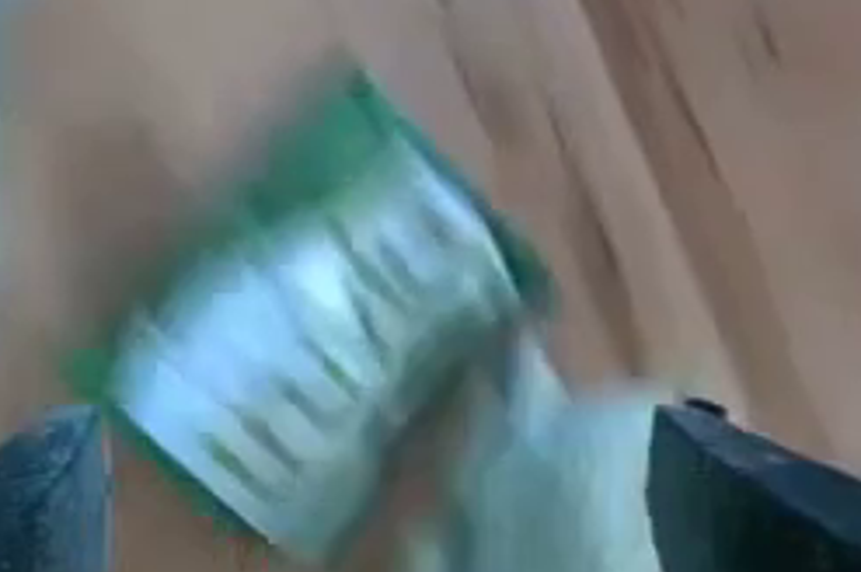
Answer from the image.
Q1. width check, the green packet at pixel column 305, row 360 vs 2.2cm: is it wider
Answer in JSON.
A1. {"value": true}

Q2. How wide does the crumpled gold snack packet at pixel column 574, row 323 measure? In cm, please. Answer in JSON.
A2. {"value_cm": null}

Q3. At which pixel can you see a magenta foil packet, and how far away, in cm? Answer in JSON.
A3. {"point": null, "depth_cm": null}

